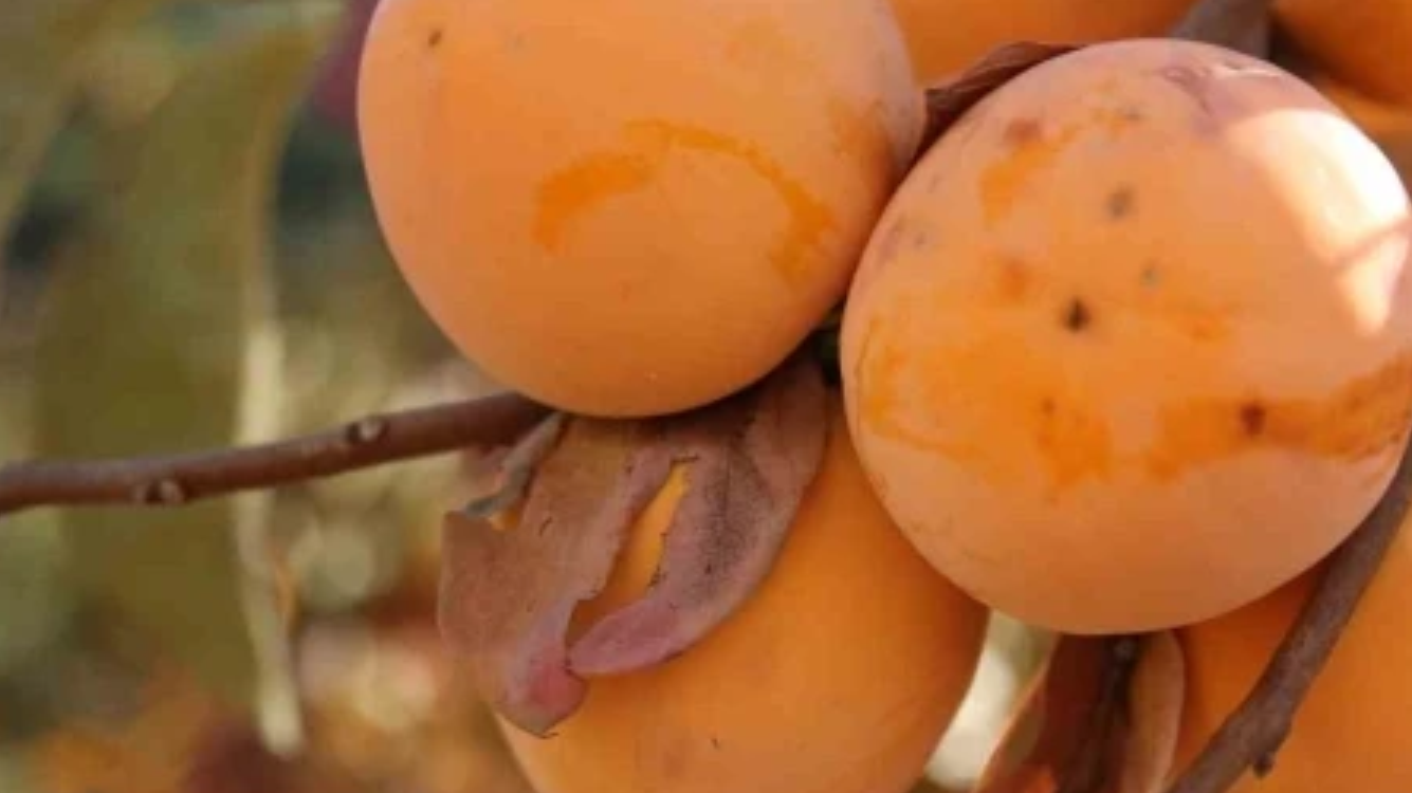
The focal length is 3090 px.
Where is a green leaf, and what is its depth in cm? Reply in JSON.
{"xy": [179, 363], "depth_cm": 51.8}
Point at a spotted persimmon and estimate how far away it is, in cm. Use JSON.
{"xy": [1140, 334], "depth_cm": 31.7}
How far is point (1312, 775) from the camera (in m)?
0.357
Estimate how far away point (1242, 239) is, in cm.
31.9
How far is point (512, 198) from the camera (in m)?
0.338
